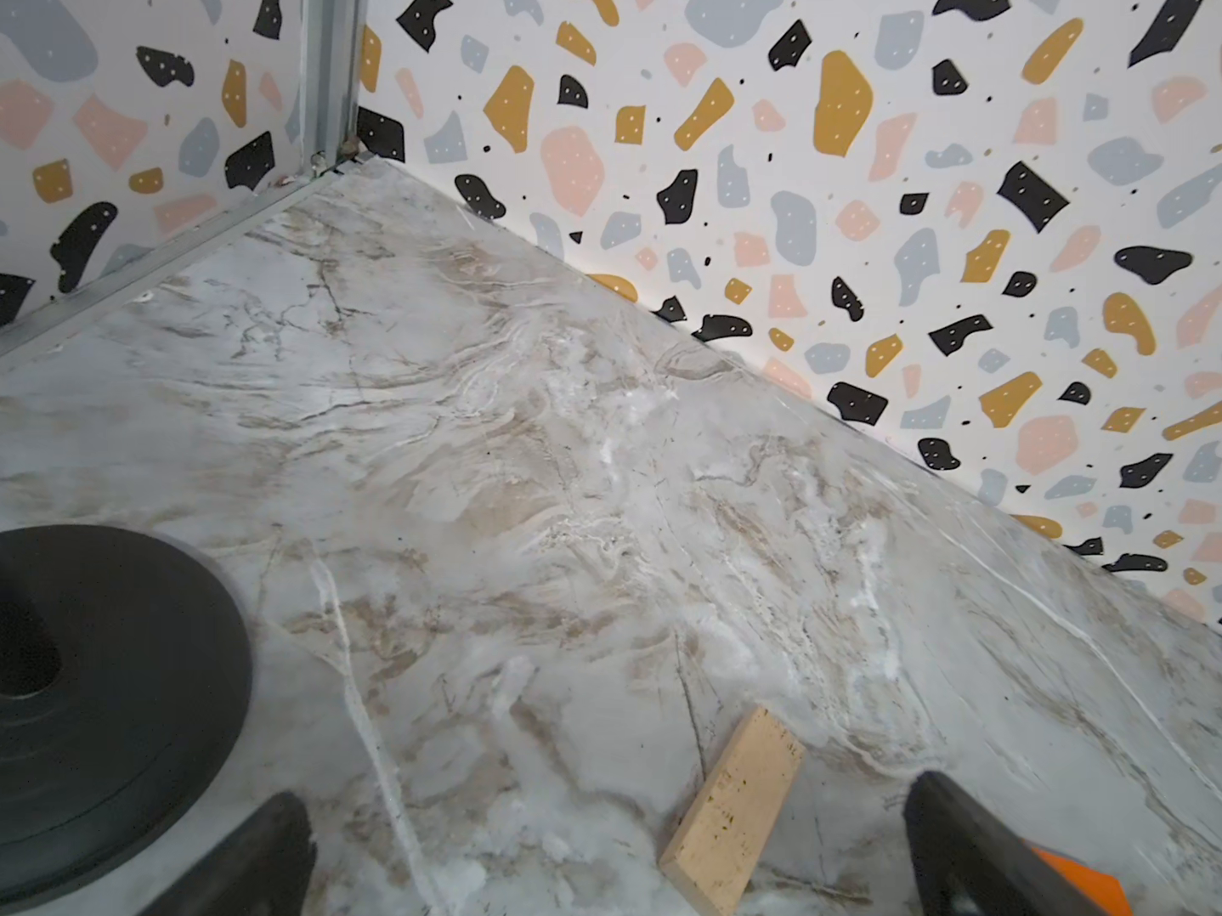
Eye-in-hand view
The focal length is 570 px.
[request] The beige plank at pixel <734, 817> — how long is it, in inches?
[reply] 3.4 inches
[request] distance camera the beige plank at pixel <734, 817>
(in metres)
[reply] 0.240 metres
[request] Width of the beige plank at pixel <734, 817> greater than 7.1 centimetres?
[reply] no
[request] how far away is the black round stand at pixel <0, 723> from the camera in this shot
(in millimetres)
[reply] 164 millimetres
